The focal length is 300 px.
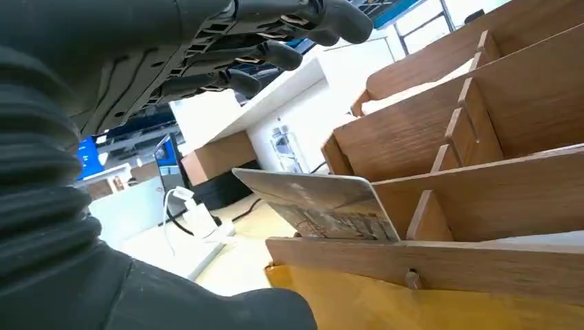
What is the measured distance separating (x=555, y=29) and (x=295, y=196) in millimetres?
178

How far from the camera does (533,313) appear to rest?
75mm

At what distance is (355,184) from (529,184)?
0.05 m

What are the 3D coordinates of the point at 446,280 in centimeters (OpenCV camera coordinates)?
(4.4, 3.3, 8.9)

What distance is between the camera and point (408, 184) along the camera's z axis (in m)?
0.11

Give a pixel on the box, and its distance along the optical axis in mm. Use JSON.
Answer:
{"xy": [482, 185], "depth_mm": 93}

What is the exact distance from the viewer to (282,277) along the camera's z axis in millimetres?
159

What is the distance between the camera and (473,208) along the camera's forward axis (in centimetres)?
9.9

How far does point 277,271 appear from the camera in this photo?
0.16m

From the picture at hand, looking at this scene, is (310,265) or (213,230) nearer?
(310,265)

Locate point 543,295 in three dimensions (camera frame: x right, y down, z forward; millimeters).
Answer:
(60, 31, 72)

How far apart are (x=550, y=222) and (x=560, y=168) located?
17 mm

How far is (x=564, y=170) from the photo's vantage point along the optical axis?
78 millimetres

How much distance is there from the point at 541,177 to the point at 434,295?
1.84 inches

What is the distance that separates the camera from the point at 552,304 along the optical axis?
7.1 centimetres

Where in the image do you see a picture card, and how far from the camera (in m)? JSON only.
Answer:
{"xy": [317, 203], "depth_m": 0.101}

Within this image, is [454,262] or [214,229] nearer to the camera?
[454,262]

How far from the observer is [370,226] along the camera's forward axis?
0.323 feet

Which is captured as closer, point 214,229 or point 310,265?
point 310,265
